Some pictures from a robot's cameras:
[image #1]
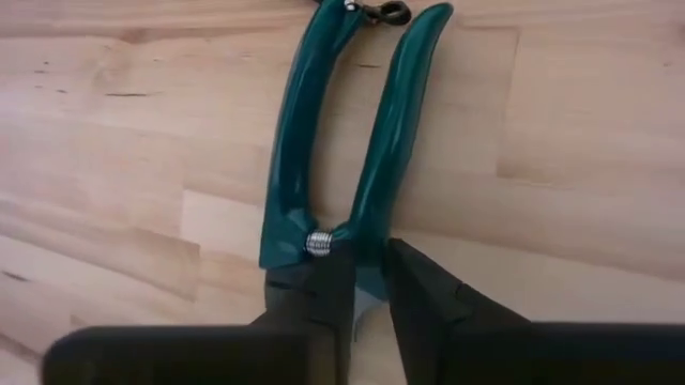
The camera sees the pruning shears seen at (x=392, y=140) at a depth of 10.4 cm.
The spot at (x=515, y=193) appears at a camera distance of 10.7 cm.
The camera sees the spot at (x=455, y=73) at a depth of 11.1 cm.
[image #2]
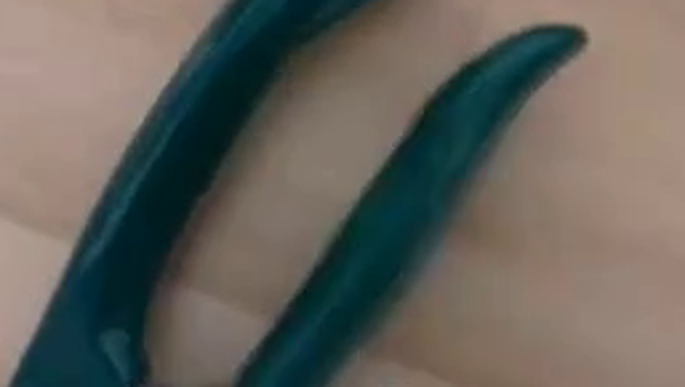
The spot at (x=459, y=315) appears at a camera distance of 13.8 cm.
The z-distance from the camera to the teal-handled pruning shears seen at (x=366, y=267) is 12.8 cm.
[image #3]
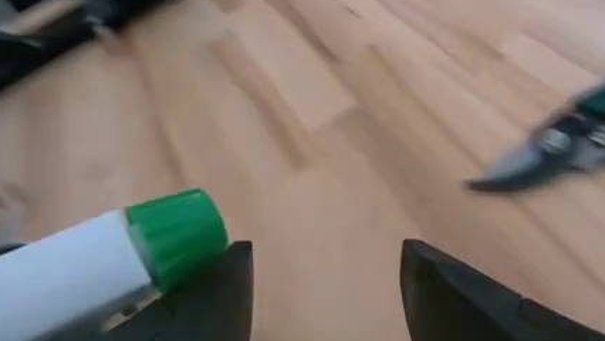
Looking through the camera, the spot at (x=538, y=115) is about 27.4 cm away.
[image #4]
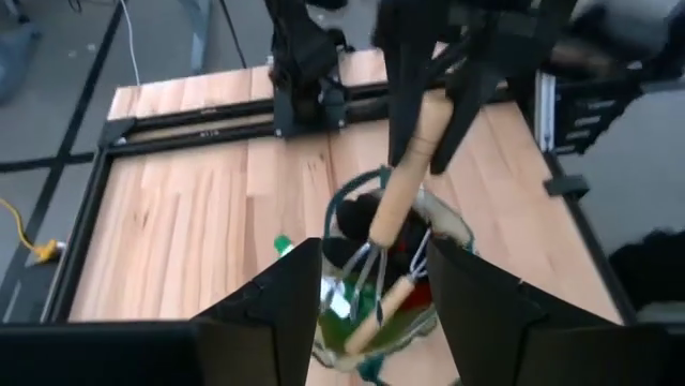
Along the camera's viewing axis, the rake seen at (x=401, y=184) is 18.9 cm out.
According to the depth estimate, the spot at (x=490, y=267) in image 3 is 22.8 cm from the camera.
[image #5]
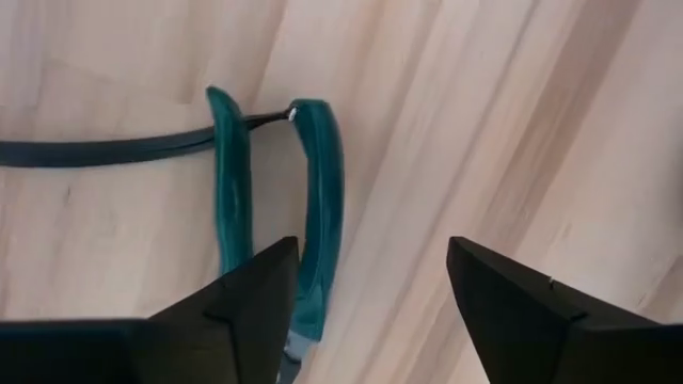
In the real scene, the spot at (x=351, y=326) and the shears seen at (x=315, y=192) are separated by 7.8 cm, point to point.
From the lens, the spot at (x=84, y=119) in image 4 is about 190.2 cm away.
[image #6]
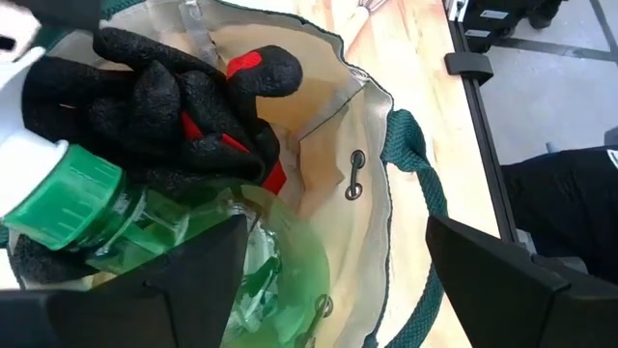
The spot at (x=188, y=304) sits 6.7 cm from the camera.
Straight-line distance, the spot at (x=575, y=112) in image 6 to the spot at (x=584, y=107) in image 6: 7.8 cm.
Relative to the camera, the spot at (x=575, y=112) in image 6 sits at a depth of 156.5 cm.
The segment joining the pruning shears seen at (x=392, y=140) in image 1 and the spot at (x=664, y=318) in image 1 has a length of 9.0 cm.
